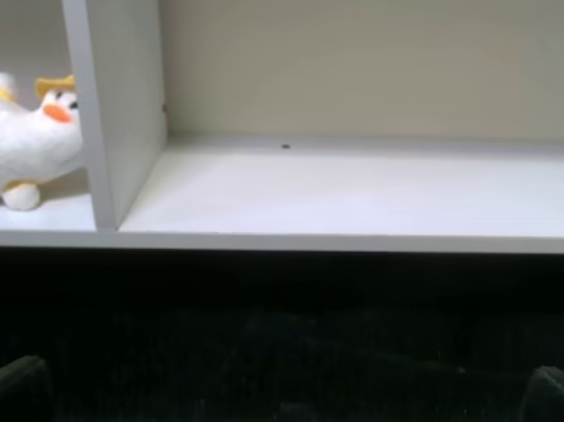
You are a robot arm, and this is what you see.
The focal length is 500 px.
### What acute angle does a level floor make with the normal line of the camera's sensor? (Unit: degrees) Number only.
28

